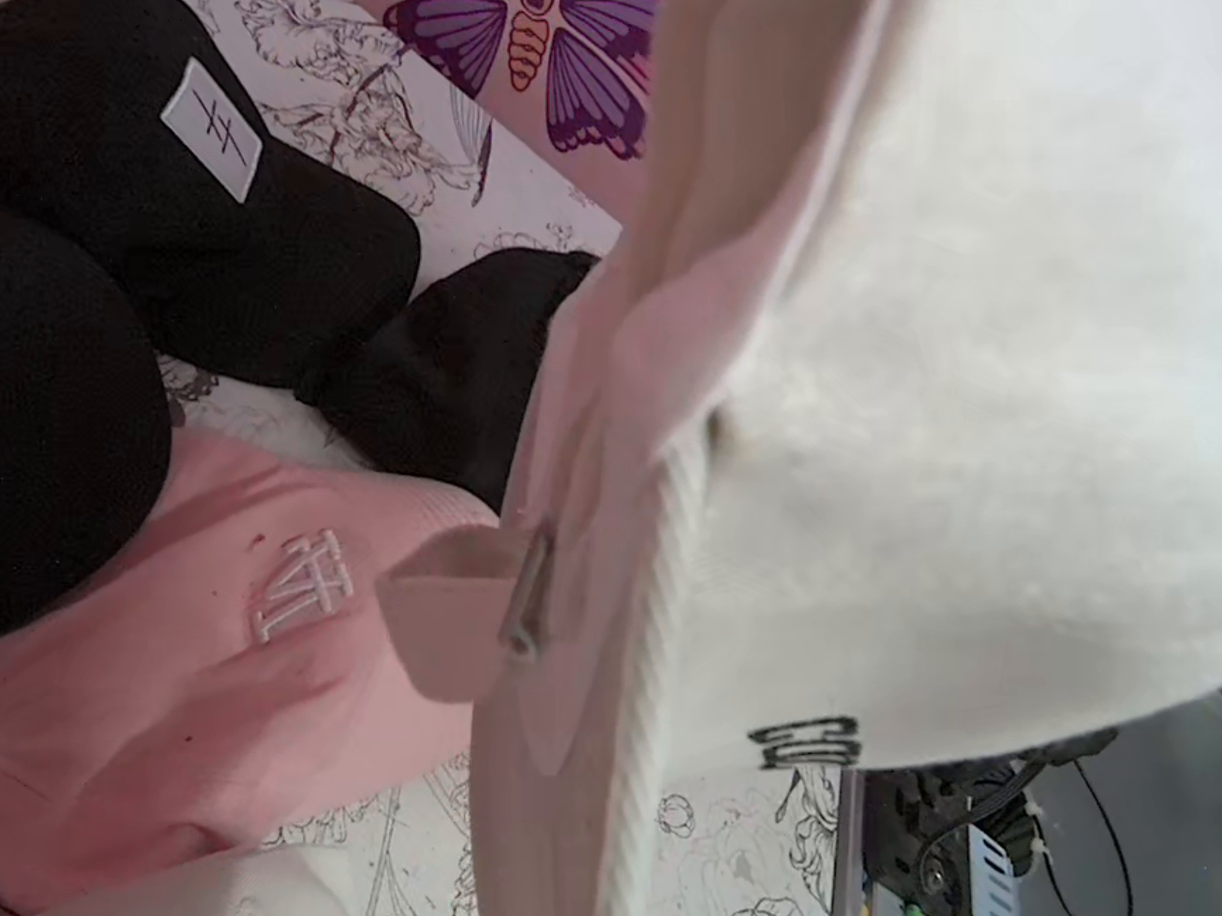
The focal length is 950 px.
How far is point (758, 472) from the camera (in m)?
0.07
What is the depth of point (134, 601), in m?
0.33
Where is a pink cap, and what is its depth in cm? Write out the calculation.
Pixel: (199, 675)
Endpoints: (160, 497), (298, 822)
Size in pixels = √((298 - 160)² + (822 - 497)²) = 353 px
Actual size ≈ 12.6 cm
Depth = focal length · actual size / size in pixels = 950 · 12.6 / 353 = 33.9 cm
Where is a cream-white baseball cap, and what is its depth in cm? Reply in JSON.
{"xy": [978, 309], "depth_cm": 6.9}
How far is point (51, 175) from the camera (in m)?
0.39
